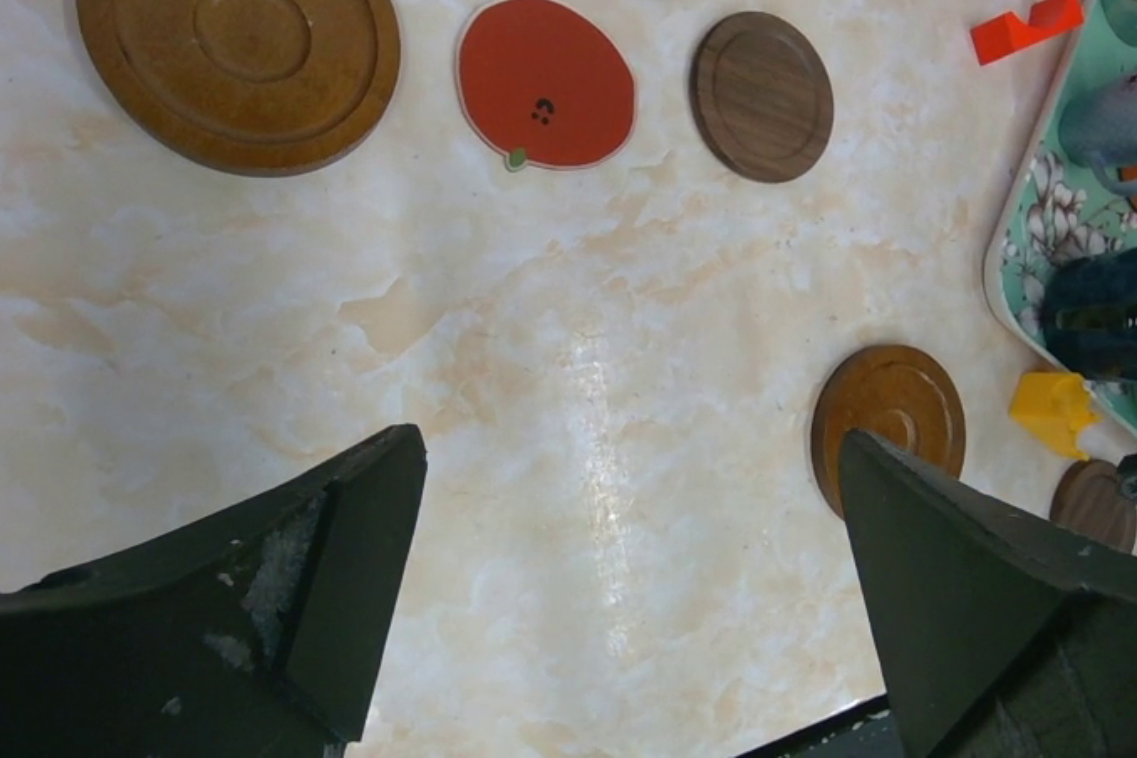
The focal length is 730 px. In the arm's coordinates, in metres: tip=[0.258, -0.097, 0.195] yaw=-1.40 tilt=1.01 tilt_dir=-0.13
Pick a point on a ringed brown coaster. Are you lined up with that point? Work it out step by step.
Ringed brown coaster: pixel (240, 41)
Where the gripper would land if it went straight down: (447, 426)
Offset right in the image ≈ -0.085 m
Offset up in the image ≈ 0.149 m
Image right, in the arm's axes = (cos(yaw), sin(yaw)) = (cos(-1.40), sin(-1.40)) = (0.170, -0.985)
Image up, in the arm's axes = (-sin(yaw), cos(yaw)) = (0.985, 0.170)
Move = offset right · image right + offset up · image up = -0.085 · (0.170, -0.985) + 0.149 · (0.985, 0.170) = (0.132, 0.109) m
New position = tip + move = (0.258, -0.097) + (0.132, 0.109) = (0.390, 0.012) m
Length of the move = √(0.132² + 0.109²) = 0.171 m
Lined up (within 0.02 m)? 0.171 ≥ 0.02, so no
